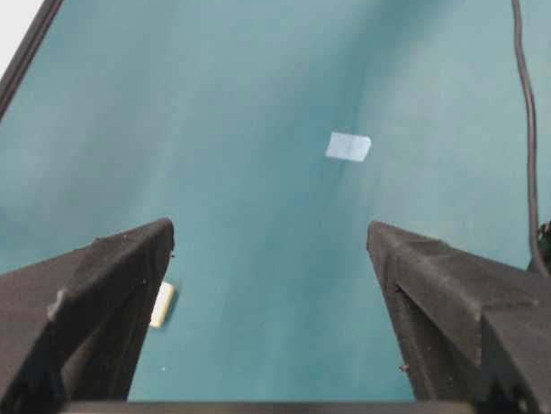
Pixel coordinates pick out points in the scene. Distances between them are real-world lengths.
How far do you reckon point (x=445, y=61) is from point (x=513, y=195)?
10.4 cm

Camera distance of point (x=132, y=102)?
37.6 cm

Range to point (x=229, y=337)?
33.7 cm

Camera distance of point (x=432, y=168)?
38.3 cm

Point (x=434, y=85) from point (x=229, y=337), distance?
21.9 cm

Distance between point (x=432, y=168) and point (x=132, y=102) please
19.9 cm

